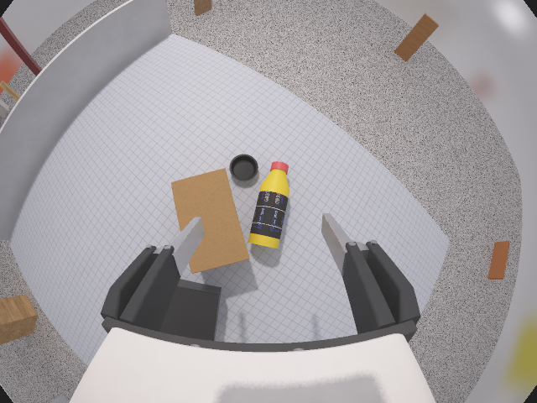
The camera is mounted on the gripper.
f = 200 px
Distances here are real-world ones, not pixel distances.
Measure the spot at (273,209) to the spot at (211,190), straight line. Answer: 9.7 cm
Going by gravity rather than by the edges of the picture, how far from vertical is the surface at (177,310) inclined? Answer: 90°
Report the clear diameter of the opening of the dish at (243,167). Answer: 4.4 cm
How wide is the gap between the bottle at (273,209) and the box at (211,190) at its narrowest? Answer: 0.5 cm
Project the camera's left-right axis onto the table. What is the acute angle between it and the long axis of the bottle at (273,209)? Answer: 78°
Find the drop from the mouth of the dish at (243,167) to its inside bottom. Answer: 1.2 cm
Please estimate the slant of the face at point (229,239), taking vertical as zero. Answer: 90°
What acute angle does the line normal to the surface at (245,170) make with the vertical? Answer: 0°
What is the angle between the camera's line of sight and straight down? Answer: 14°
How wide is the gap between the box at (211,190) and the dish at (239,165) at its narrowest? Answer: 1.2 cm
